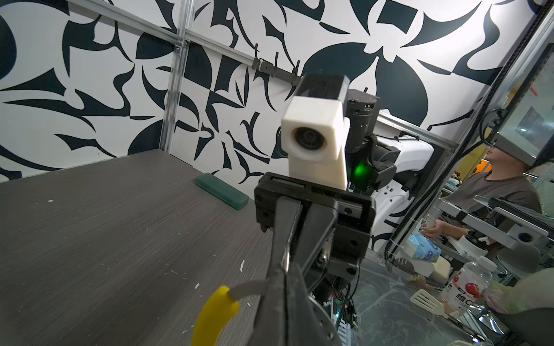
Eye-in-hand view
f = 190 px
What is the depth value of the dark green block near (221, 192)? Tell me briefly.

Looks like 0.68 m.

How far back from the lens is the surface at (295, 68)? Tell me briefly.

Roughly 0.68 m from the viewpoint.

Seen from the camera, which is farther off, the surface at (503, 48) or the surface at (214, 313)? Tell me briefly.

The surface at (503, 48), by depth.

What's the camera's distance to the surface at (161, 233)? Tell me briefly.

Approximately 0.48 m.

